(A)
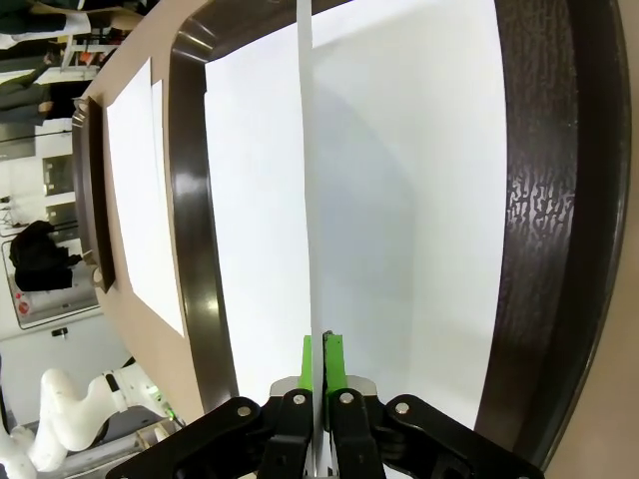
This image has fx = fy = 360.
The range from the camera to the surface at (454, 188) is 13 centimeters.
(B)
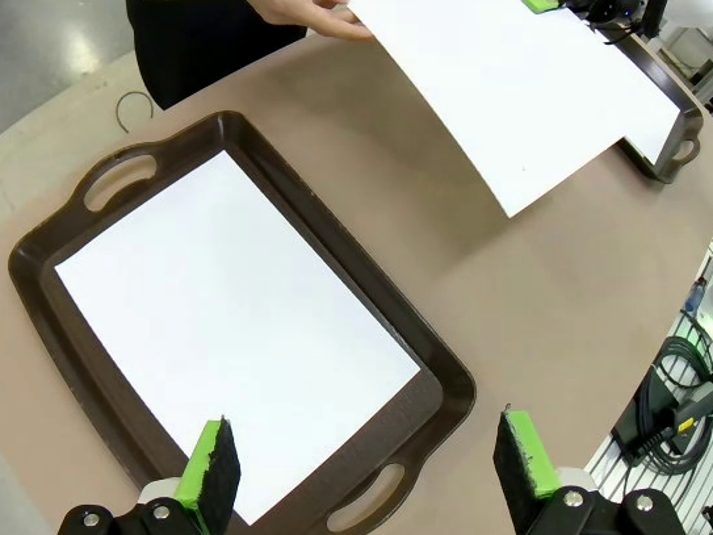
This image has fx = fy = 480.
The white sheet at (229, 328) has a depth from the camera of 41 centimeters.
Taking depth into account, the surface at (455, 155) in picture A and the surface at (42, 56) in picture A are 442 centimeters apart.
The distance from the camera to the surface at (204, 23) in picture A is 21 centimeters.
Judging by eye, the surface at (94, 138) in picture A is 54 centimeters from the camera.
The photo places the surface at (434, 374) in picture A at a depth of 15 centimeters.
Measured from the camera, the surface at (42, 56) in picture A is 258 centimeters away.
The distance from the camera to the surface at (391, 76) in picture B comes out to 57 centimeters.
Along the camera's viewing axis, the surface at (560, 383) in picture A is 11 centimeters out.
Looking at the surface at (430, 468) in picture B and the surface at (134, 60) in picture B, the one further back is the surface at (134, 60) in picture B.
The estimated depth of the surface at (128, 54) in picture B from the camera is 151 centimeters.
